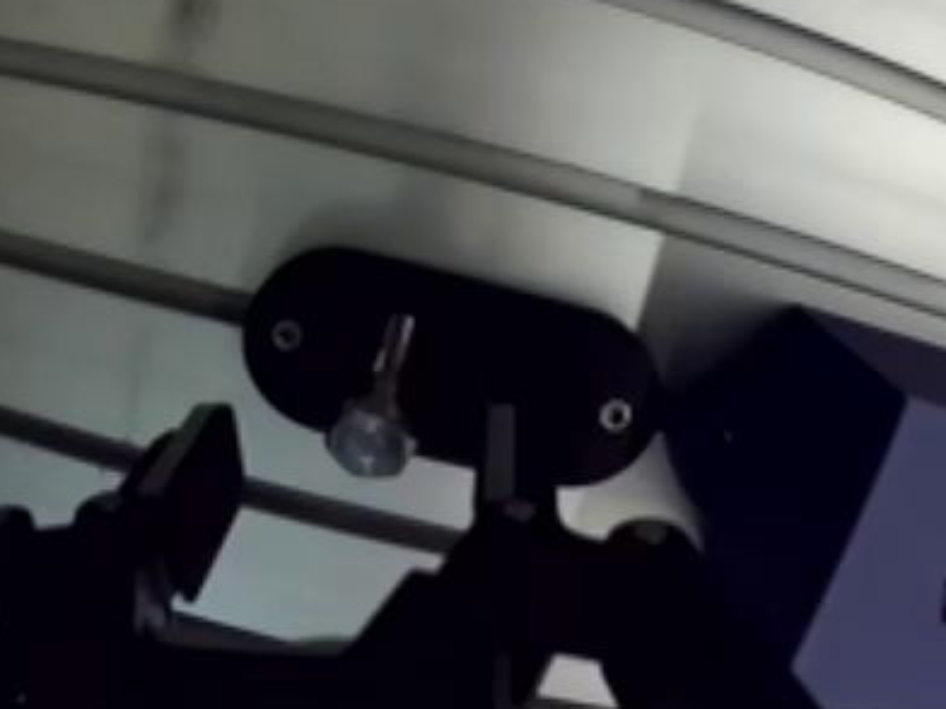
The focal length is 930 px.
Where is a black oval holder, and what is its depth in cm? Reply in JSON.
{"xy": [517, 350], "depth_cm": 22.2}
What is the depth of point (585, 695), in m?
0.264
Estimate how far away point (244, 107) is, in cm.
21.7
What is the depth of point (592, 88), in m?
0.213
